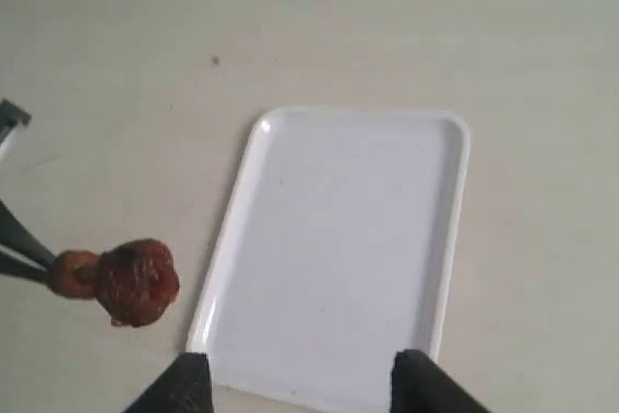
[request] Does the white tray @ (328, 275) lie on the left-hand or right-hand side of the gripper?
[reply] Right
[request] How far ahead of your fingertips is the white tray, counting only the way the gripper faces? [cm]
[reply] Approximately 29.7cm
